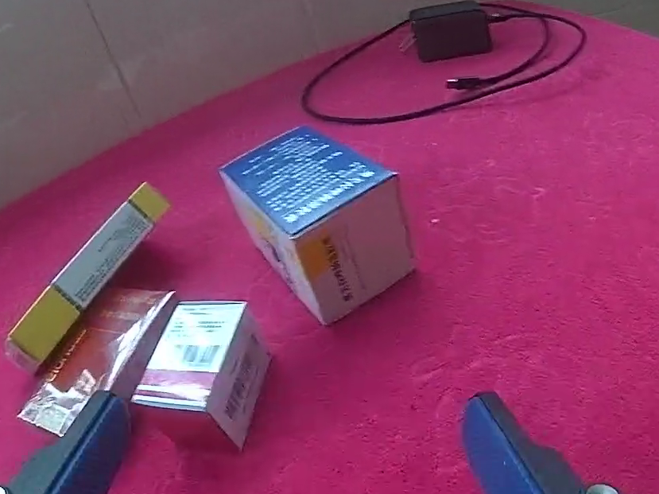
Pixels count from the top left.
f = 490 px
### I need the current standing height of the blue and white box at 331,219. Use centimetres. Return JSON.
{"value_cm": 5.1}

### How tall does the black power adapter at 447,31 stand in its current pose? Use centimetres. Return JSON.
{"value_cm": 4.1}

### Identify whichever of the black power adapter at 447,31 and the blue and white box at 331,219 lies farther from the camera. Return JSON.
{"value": "black power adapter"}

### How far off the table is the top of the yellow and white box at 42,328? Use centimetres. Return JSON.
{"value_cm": 4.4}

